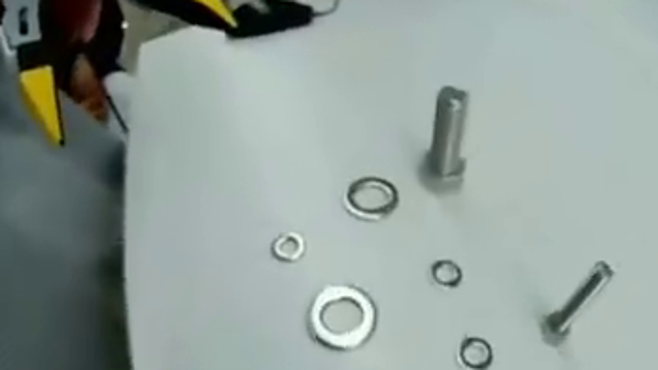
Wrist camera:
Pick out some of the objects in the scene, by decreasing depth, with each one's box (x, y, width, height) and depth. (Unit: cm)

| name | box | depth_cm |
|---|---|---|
| silver metal washer | [344, 177, 55, 44] | 26.1 |
| silver metal bolt | [425, 87, 44, 96] | 24.0 |
| silver metal washer | [270, 232, 36, 30] | 23.6 |
| silver metal washer | [431, 259, 32, 30] | 21.5 |
| silver metal washer | [308, 285, 68, 66] | 19.5 |
| silver metal washer | [458, 336, 36, 34] | 18.3 |
| silver metal bolt | [543, 262, 72, 82] | 18.0 |

